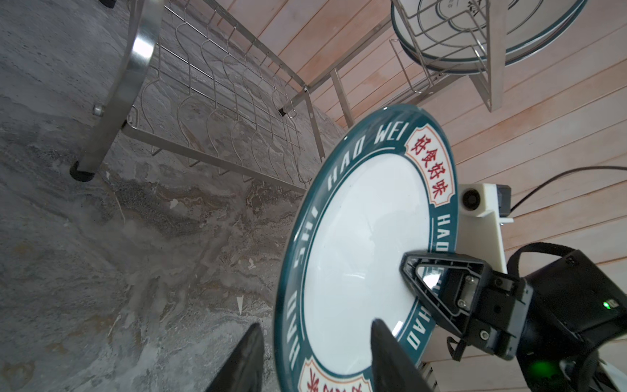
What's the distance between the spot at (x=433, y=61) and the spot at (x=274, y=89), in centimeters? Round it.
approx 38 cm
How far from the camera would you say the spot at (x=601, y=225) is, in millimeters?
546 mm.
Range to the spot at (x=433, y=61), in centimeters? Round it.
It's about 29 cm away.
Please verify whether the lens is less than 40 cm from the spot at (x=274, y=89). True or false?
False
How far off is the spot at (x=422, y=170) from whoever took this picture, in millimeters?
194 mm.
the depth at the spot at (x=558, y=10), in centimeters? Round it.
I'd estimate 25 cm.
